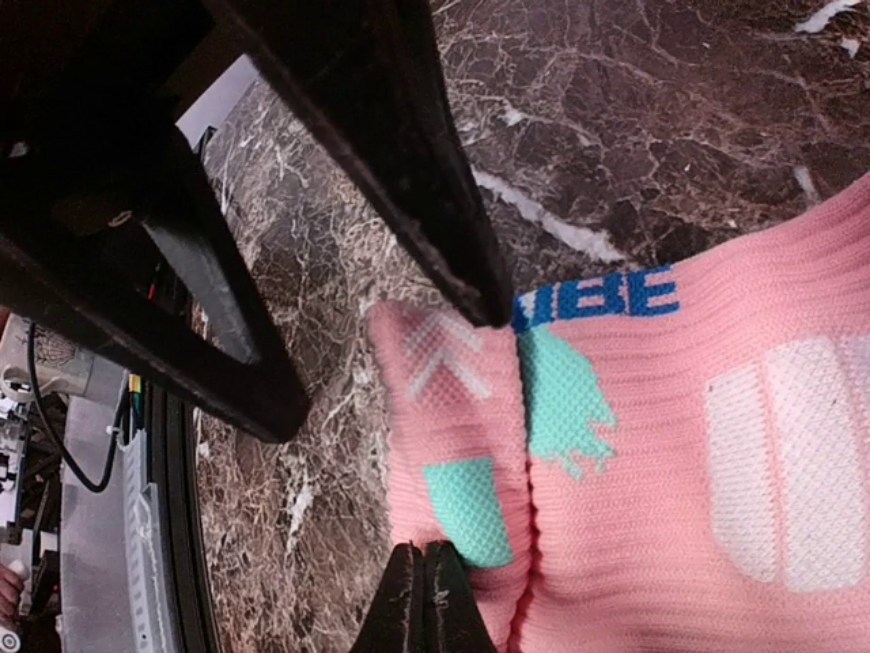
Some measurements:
Operator: If this photo were rotated a quarter turn clockwise, would the pink sock @ (451, 373) end up below or above the pink-and-mint knitted cloth sock @ (696, 391)?
Robot: Above
Operator: If the camera swivels sideways, in which direction, right or left, does the pink-and-mint knitted cloth sock @ (696, 391) get centred before it is lost?
Robot: Right
